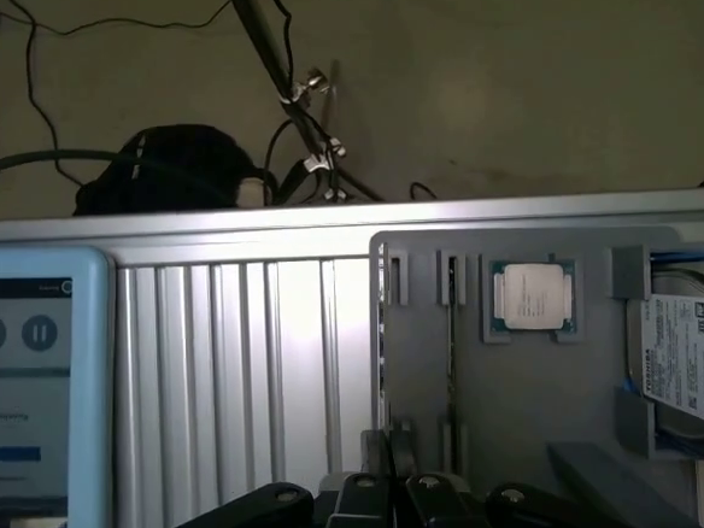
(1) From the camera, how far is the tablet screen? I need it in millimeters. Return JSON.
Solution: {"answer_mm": 305}
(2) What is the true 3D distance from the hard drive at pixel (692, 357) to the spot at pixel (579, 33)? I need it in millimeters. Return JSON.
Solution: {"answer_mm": 1199}
